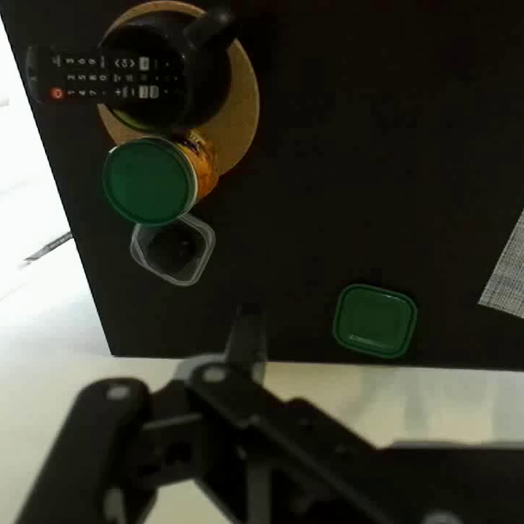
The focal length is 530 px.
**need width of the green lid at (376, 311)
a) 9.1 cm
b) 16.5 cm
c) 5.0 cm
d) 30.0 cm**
a

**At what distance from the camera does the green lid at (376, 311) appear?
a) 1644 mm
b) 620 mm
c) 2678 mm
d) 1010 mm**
b

